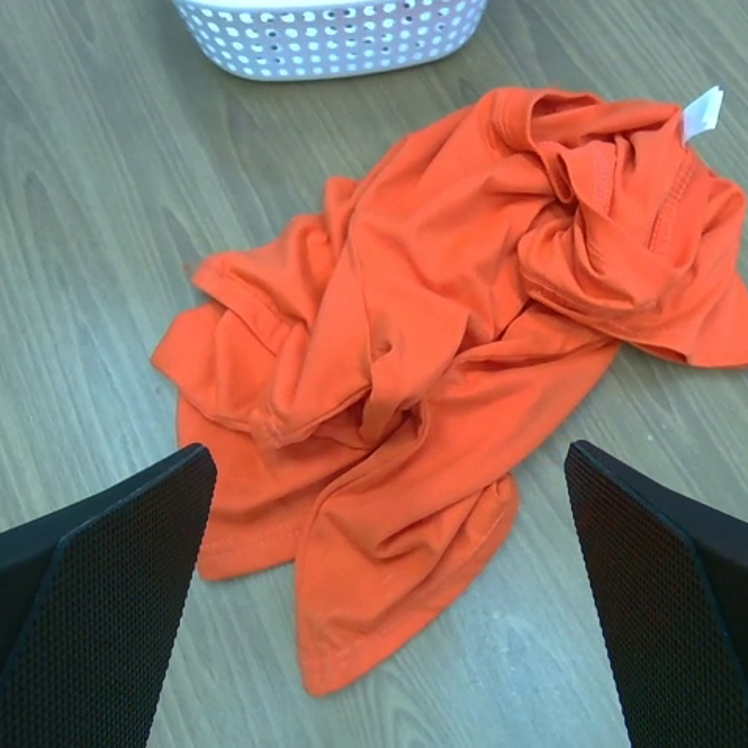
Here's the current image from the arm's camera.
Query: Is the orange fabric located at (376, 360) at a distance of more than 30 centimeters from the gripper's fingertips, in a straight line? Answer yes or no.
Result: No
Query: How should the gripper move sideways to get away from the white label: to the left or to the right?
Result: left
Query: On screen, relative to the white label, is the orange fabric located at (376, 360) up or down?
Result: down
